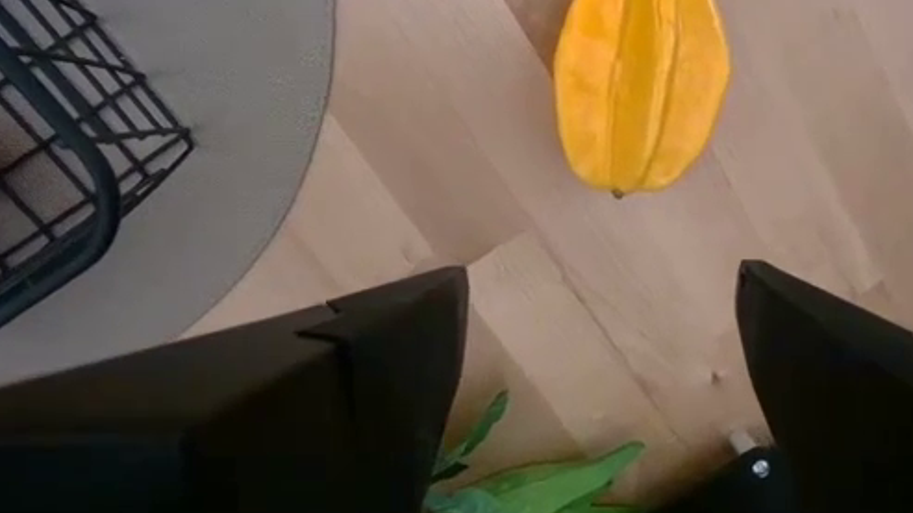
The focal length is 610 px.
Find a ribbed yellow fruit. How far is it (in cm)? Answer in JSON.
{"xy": [641, 56], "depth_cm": 22.6}
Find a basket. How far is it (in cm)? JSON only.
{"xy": [78, 139], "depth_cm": 14.6}
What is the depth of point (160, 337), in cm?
28.4
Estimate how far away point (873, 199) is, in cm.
31.7
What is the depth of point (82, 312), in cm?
27.6
